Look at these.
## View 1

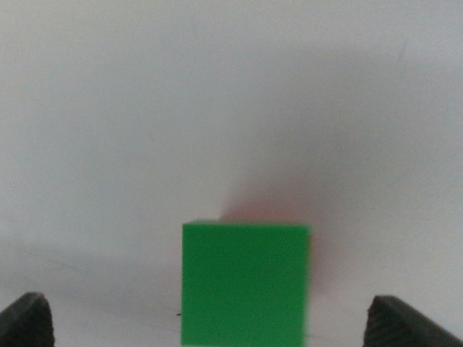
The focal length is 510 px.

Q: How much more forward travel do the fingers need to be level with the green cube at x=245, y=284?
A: 88 mm
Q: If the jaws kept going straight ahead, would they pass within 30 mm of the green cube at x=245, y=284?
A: No
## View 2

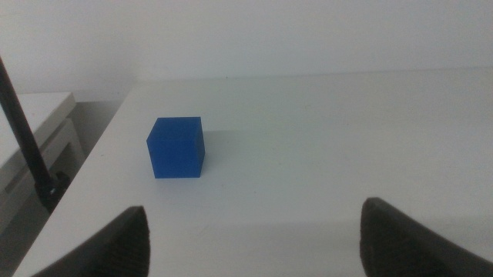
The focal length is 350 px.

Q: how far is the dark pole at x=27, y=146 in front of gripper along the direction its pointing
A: 277 mm
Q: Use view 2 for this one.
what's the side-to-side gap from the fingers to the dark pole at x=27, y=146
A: 258 mm left
